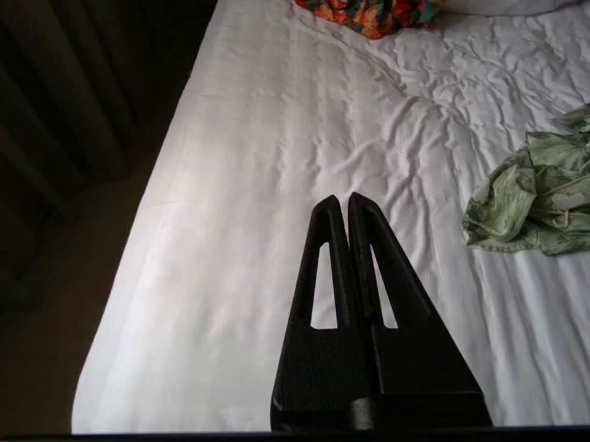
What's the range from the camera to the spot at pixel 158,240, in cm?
62.6 centimeters

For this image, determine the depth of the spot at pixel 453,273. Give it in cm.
58.2 centimeters

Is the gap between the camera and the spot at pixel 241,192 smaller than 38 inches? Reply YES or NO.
YES

